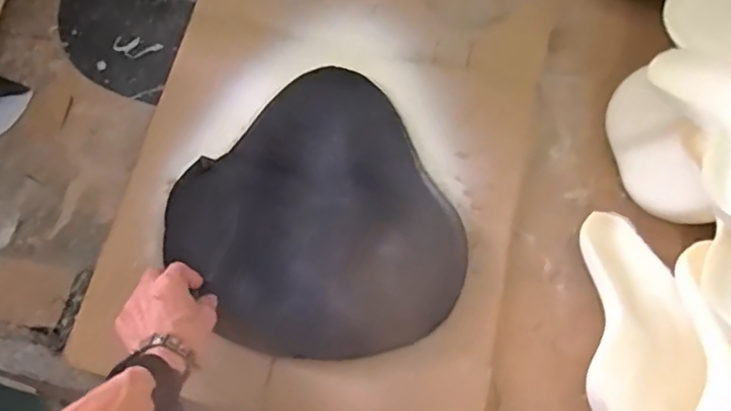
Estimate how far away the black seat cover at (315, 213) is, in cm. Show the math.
Edge pixels: (260, 111), (428, 335)
Real size ≈ 33.6 cm
Size in pixels = √((428 - 260)² + (335 - 111)²) = 280 px
Focal length ≈ 590 px
Depth = focal length · real size / size in pixels = 590 · 33.6 / 280 = 70.8 cm
